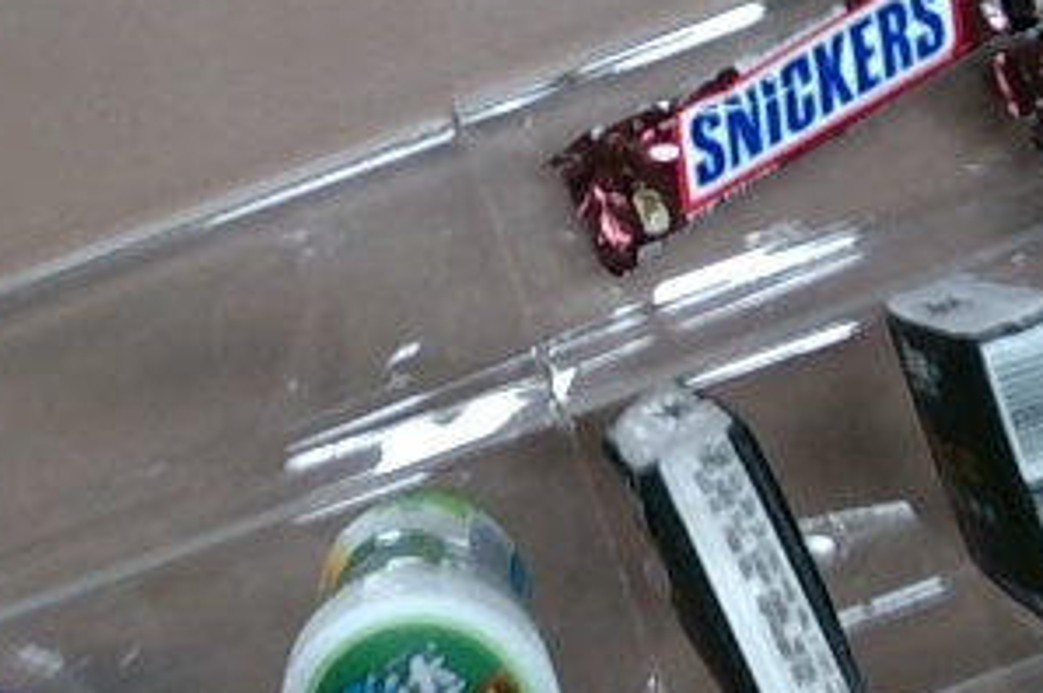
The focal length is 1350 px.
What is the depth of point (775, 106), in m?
0.369
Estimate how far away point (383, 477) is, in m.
0.425
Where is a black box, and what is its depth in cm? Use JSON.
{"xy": [740, 558], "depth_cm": 28.8}
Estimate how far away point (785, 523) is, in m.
0.288
